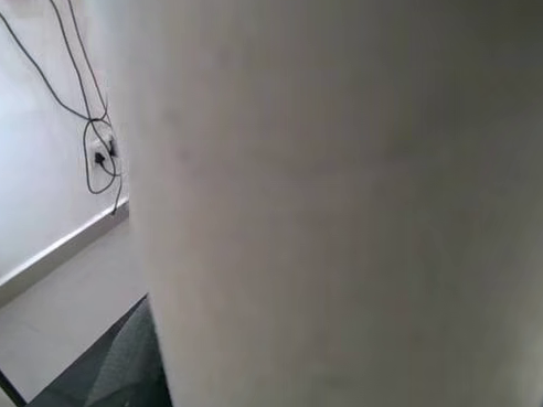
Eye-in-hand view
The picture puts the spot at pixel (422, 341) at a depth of 57 millimeters.
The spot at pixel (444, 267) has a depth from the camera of 53 millimeters.
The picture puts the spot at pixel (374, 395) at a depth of 61 millimeters.
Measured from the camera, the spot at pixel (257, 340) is 60 millimeters away.
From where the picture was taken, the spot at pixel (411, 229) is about 52 millimeters away.
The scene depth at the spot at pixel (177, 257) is 60 millimeters.
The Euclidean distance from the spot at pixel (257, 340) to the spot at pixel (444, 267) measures 25 millimeters.
